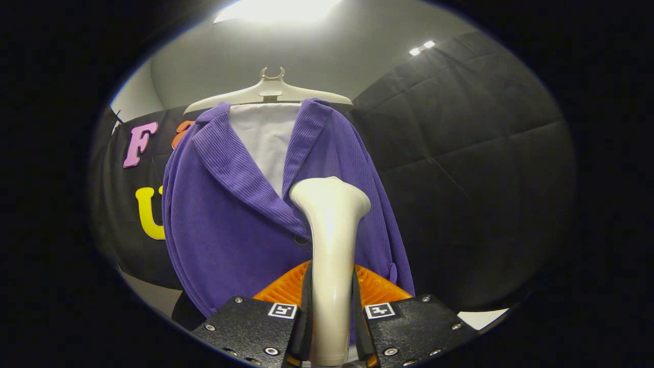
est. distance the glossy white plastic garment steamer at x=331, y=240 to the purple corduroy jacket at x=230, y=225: 138 mm.
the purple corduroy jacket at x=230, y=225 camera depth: 179 mm.
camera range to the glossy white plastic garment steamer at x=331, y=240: 129 mm.
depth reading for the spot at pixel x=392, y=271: 234 mm.
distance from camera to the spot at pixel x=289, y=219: 188 mm.
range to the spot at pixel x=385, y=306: 64 mm.
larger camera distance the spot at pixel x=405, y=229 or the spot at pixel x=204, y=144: The spot at pixel x=405, y=229.
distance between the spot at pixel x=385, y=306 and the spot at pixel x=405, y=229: 701 mm.
